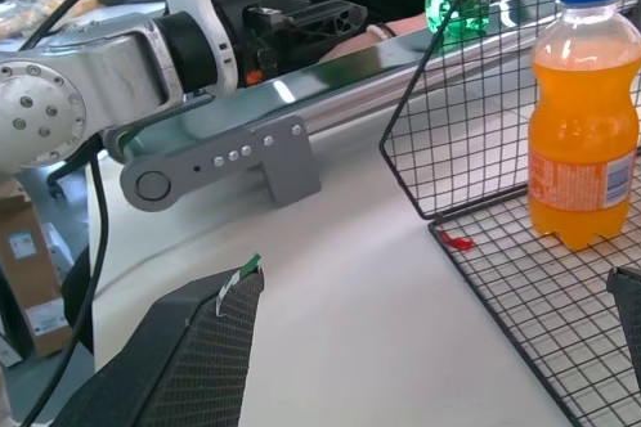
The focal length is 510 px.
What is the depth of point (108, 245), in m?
0.42
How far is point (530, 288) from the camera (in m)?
0.30
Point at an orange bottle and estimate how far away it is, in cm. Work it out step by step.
Pixel: (588, 53)
Endpoints: (539, 102), (633, 107)
Size in the image = sqrt((633 - 539)**2 + (107 - 102)**2) = 94 px
Real size ~ 5.1 cm
Distance = focal length * real size / size in the image = 510 * 5.1 / 94 = 27.7 cm
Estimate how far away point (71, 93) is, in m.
0.29
